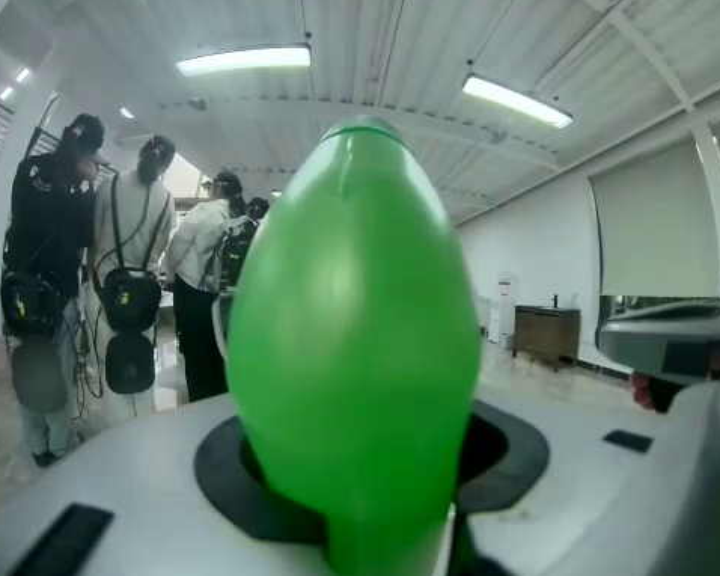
> which one closer to camera, the bottle at 357,355 or point 198,249?
bottle at 357,355
> Please report the distance between the lens and point 327,115. I need it in cm.
209.2
> So is point 511,377 further from the camera than 420cm, would you say?
nope
> camera to point 181,251 longer than camera to point 240,183?
nope
> From this vantage point, how far off is point 398,401? I need it in cm.
4.6
> Determine whether point 520,246 is positioned at a distance of less than 200cm from the camera.
nope
